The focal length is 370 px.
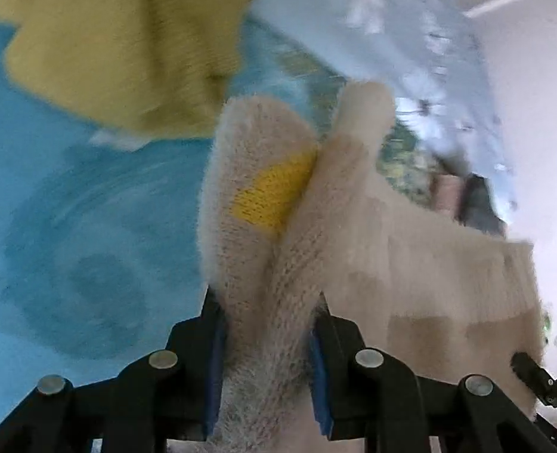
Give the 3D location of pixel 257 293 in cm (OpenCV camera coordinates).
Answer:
(-0.6, 2.0, 10.9)

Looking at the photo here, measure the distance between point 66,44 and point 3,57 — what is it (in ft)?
0.34

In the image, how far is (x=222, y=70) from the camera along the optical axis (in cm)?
38.2

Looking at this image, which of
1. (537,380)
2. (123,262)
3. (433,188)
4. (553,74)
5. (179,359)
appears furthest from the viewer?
(553,74)

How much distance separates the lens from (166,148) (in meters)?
0.38

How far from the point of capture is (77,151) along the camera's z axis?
1.036 feet

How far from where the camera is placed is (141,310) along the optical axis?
33.8 centimetres

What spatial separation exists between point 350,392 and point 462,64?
1273 mm

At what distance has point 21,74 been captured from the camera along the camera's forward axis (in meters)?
0.23

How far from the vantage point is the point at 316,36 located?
0.55 metres

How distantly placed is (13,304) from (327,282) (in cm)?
29.2

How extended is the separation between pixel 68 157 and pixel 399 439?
0.35 m

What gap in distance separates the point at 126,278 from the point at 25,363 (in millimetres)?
134

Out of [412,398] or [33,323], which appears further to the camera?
[33,323]

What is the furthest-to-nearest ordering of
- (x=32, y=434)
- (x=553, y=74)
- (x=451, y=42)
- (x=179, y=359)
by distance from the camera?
1. (x=553, y=74)
2. (x=451, y=42)
3. (x=179, y=359)
4. (x=32, y=434)

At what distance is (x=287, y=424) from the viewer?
0.11 metres

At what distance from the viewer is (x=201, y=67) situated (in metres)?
0.35

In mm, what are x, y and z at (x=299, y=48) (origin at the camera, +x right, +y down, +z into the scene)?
(37, -289, 546)

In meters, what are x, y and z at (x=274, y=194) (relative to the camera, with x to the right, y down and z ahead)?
(-0.001, -0.010, 0.119)

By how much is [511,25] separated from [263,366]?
2137 mm

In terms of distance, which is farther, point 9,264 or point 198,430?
point 9,264

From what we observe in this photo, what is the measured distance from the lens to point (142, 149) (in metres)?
0.36

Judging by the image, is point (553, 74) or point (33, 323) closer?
point (33, 323)
